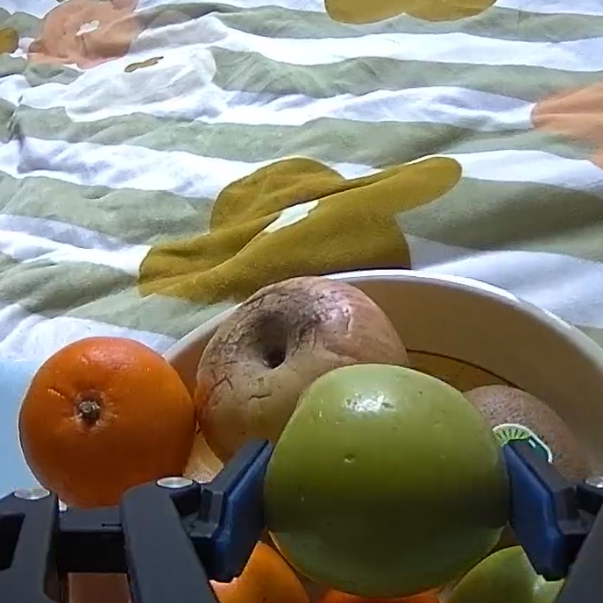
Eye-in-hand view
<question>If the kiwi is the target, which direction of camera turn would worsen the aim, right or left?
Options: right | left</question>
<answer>left</answer>
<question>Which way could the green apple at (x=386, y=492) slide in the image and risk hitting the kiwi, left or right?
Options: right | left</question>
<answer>right</answer>
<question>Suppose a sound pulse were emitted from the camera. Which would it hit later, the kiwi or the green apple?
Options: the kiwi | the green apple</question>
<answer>the kiwi</answer>
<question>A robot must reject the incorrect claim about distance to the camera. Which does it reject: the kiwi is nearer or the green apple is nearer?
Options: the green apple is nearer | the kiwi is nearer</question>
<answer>the kiwi is nearer</answer>
